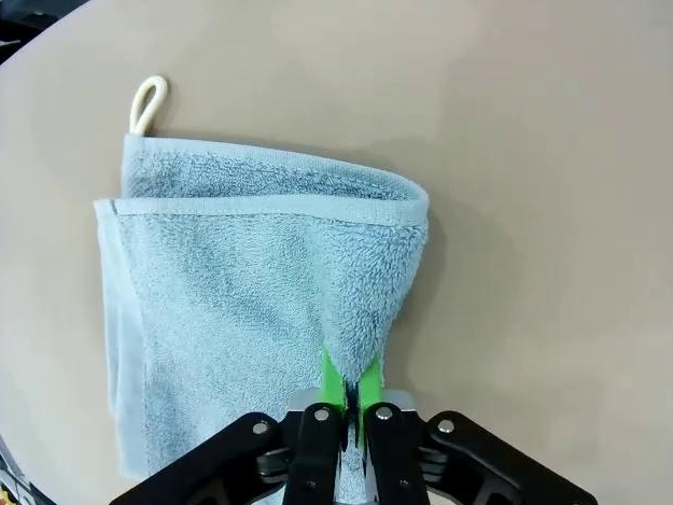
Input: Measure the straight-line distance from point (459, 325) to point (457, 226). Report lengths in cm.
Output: roughly 4 centimeters
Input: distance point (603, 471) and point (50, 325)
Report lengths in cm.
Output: roughly 40 centimeters
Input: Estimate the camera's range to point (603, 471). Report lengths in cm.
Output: roughly 15 centimeters
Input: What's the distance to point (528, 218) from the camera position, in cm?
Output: roughly 14 centimeters
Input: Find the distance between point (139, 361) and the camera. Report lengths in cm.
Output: roughly 19 centimeters
